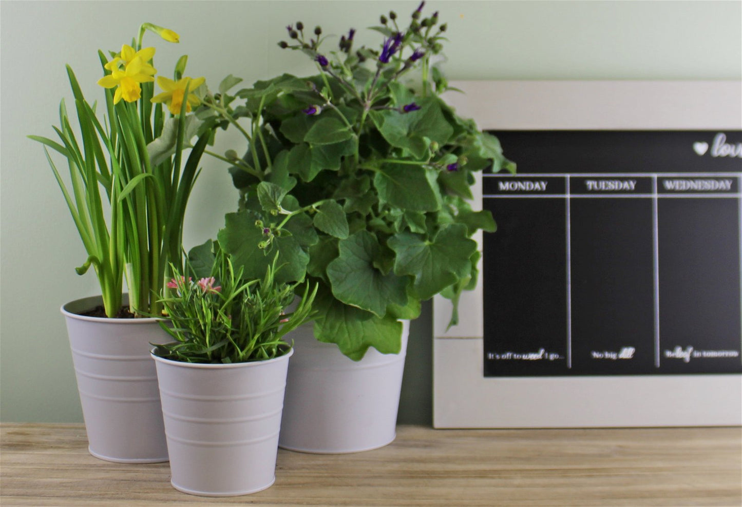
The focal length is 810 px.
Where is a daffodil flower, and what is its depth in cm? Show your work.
Position in the image: (127, 81)
Edges: (104, 88), (151, 66)
Apparent size = √((151 - 104)² + (88 - 66)²) = 52 px
True size ≈ 4.1 cm
Depth = focal length × true size / apparent size = 810 × 4.1 / 52 = 63.9 cm
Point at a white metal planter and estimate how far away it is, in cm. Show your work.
Position in the image: (116, 384)
Edges: (94, 298), (137, 463)
Apparent size = √((137 - 94)² + (463 - 298)²) = 171 px
True size ≈ 14.4 cm
Depth = focal length × true size / apparent size = 810 × 14.4 / 171 = 68.2 cm
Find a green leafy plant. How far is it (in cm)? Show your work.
Position in the image: (131, 172)
Edges: (116, 314), (145, 23)
Apparent size = √((145 - 116)² + (314 - 23)²) = 292 px
True size ≈ 25.5 cm
Depth = focal length × true size / apparent size = 810 × 25.5 / 292 = 70.7 cm
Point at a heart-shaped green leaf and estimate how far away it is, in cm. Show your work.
Position in the image: (355, 328)
Edges: (317, 315), (401, 345)
Apparent size = √((401 - 317)² + (345 - 315)²) = 89 px
True size ≈ 7.5 cm
Depth = focal length × true size / apparent size = 810 × 7.5 / 89 = 68.3 cm
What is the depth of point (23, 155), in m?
0.81
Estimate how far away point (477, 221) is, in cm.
72.8
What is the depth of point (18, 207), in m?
0.81
